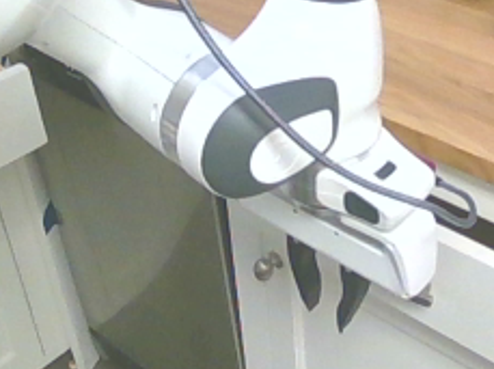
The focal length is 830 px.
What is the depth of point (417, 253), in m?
0.64
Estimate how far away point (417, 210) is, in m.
0.64
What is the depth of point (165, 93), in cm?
55.2
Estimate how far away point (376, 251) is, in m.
0.66
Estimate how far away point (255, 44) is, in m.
0.55
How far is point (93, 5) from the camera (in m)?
0.54
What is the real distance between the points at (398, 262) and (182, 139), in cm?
20.9
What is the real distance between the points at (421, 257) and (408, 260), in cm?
1.5
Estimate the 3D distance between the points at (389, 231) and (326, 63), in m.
0.15
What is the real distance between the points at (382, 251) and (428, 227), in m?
0.04
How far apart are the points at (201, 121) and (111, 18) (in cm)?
10.0
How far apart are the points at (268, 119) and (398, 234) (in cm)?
16.0
